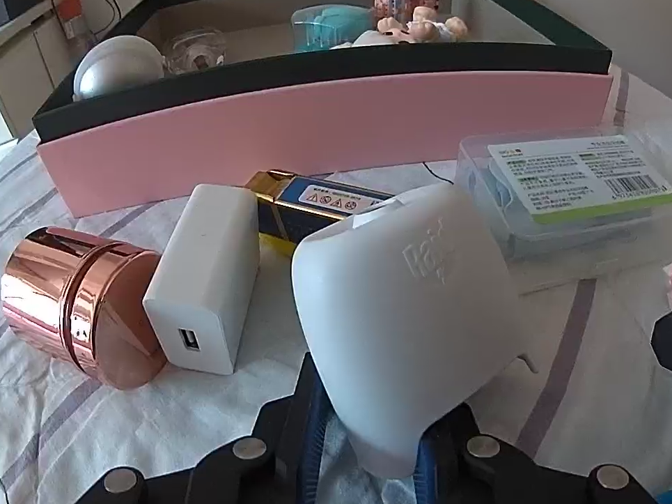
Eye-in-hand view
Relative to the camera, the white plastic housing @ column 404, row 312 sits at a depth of 8 cm.
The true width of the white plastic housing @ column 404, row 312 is 5 cm.
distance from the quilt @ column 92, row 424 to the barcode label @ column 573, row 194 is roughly 18 cm
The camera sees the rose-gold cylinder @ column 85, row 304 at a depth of 10 cm.
